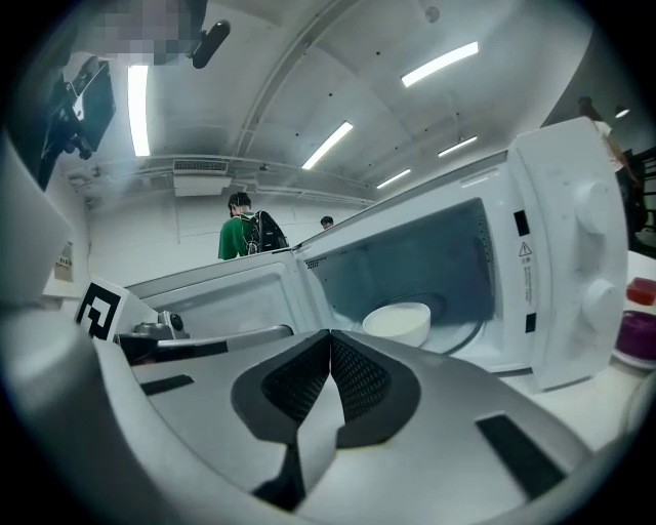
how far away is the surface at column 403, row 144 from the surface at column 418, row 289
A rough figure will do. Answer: Roughly 17 ft.
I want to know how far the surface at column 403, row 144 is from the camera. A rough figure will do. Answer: 12 ft.
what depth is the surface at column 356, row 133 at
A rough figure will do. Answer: Approximately 10 ft.
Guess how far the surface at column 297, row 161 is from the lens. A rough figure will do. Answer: Estimated at 11 ft.
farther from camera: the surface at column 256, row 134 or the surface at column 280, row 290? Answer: Farther: the surface at column 256, row 134
